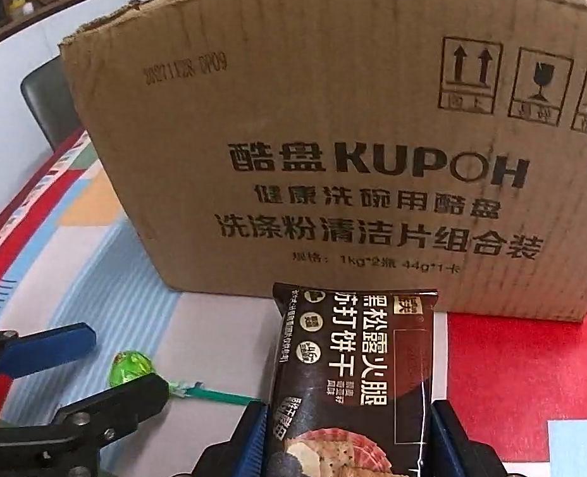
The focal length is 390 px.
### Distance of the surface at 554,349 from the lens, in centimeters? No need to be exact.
It's roughly 15 cm from the lens.

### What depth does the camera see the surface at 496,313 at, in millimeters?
Roughly 164 mm.

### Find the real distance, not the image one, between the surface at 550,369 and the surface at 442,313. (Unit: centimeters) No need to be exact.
6 cm or so.

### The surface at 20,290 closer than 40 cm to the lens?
yes

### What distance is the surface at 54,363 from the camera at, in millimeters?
160 mm.

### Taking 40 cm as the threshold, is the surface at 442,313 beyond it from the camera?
no

